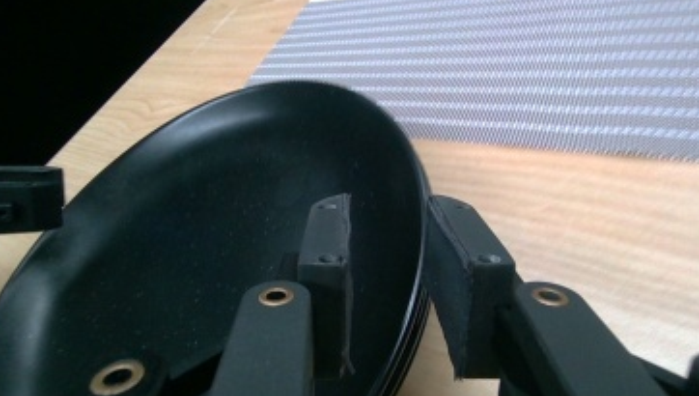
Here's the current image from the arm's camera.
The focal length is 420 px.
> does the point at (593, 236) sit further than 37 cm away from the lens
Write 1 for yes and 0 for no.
0
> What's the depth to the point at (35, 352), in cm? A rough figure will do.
20 cm.
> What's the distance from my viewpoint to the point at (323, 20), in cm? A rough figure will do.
35 cm.
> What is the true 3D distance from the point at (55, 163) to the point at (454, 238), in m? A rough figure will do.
0.44 m.
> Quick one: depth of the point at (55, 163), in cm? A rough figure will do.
40 cm.
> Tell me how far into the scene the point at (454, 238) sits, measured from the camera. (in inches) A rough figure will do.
3 in.
